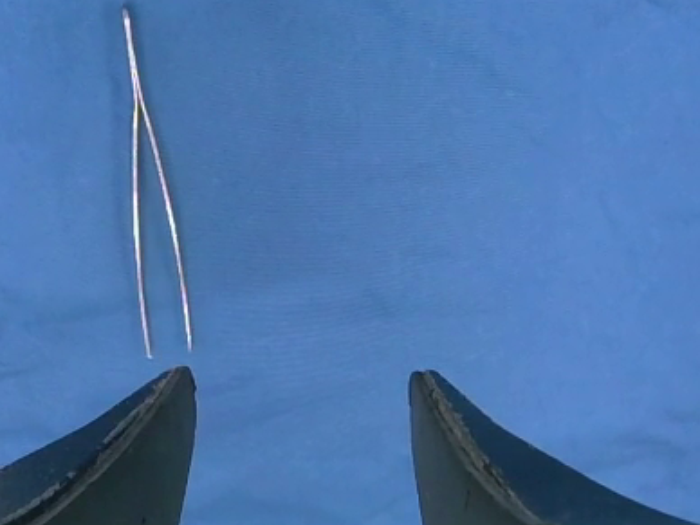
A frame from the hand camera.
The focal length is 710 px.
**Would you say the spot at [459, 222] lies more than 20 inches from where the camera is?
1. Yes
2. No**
2

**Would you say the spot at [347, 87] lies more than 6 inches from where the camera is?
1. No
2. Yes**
2

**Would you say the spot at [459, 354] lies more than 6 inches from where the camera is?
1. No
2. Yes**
2

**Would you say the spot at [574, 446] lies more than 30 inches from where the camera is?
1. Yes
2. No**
2

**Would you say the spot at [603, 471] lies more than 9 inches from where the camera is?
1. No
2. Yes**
2

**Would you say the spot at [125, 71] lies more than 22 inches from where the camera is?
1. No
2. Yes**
1

